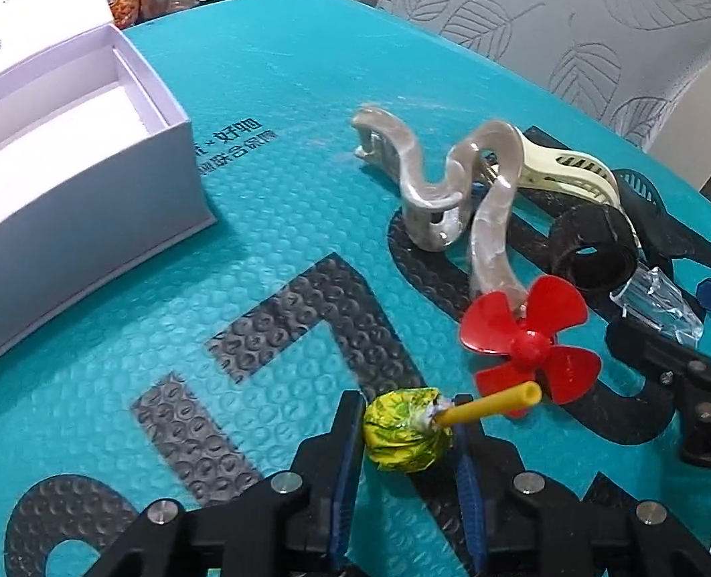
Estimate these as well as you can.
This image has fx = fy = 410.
Seen from the camera, the glossy red plastic propeller near <529, 337> lies at a depth of 13.4 cm.
In terms of distance to the camera, between the lollipop near <405, 431> and the toothed hair clip near <572, 174> the larger belongs to the toothed hair clip.
The counter near <284, 67> has a depth from the camera of 29.0 cm.
The depth of point <563, 536> is 5.6 cm.
